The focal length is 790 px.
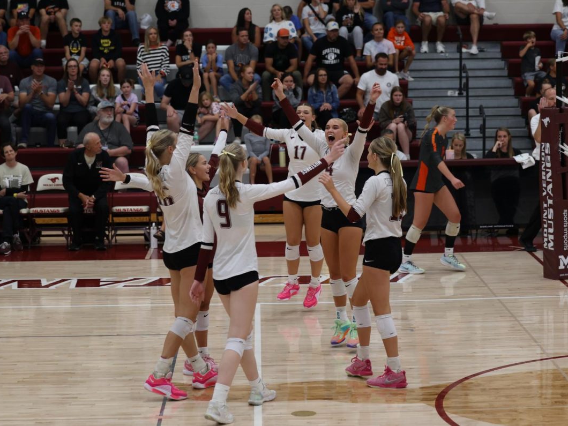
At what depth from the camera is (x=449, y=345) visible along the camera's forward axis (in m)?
7.56

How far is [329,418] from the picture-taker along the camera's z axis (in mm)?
5877

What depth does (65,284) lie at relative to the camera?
10.5 m

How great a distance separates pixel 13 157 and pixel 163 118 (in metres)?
3.85

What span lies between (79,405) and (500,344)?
3887mm

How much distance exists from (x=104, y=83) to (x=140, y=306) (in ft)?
24.1

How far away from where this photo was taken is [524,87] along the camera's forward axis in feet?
55.9

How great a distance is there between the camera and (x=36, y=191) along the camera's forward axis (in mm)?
14015

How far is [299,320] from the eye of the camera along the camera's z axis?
8.58 metres

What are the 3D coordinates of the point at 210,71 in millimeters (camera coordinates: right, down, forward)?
(-1520, -2920, 16360)

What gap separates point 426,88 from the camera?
1723cm

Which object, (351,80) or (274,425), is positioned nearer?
(274,425)

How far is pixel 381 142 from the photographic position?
6396 mm

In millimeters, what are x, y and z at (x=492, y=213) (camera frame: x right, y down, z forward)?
(3449, 9, 13007)

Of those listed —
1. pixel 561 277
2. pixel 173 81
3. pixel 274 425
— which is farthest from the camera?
pixel 173 81

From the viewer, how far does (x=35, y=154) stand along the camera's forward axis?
1499cm

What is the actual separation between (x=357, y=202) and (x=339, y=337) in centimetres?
190

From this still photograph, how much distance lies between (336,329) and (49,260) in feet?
19.9

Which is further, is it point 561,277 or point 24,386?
point 561,277

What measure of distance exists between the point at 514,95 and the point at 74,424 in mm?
13669

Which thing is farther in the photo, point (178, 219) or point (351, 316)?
point (351, 316)

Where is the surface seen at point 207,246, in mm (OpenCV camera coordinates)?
(-565, 250, 5871)

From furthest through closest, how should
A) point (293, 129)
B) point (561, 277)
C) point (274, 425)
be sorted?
point (561, 277)
point (293, 129)
point (274, 425)
